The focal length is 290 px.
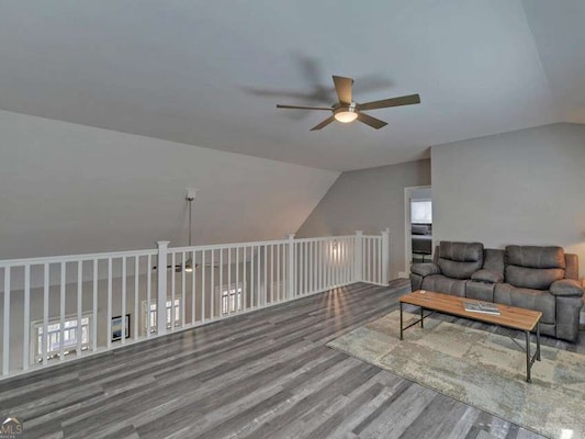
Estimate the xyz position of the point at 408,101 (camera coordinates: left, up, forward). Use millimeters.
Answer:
(-935, 942, 2252)

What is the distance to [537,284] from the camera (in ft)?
11.4

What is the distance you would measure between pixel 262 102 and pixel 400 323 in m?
2.95

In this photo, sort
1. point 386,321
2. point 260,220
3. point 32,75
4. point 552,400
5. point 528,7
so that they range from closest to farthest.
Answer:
point 528,7, point 552,400, point 32,75, point 386,321, point 260,220

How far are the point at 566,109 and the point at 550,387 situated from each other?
2962 mm

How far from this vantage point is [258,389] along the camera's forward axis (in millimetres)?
2332

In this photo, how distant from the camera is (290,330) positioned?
137 inches

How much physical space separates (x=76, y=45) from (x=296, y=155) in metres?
3.55

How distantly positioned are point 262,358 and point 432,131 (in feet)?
12.1

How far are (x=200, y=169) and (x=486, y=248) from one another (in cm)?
477

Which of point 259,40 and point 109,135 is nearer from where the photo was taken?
point 259,40

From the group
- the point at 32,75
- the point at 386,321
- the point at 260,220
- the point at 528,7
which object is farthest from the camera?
the point at 260,220

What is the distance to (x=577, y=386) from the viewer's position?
220 cm

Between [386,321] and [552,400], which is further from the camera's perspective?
[386,321]

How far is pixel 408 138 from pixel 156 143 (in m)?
3.72

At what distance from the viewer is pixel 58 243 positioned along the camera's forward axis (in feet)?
16.2

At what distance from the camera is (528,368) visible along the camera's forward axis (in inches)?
88.7

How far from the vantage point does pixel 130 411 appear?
6.95 feet

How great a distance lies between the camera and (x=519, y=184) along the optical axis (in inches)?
160

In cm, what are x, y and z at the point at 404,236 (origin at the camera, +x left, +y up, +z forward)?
(-241, -36, 604)

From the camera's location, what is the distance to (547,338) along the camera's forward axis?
3143 millimetres

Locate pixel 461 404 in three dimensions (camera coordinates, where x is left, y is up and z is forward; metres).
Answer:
(-1.25, -1.36, 2.06)

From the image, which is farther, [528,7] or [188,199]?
[188,199]
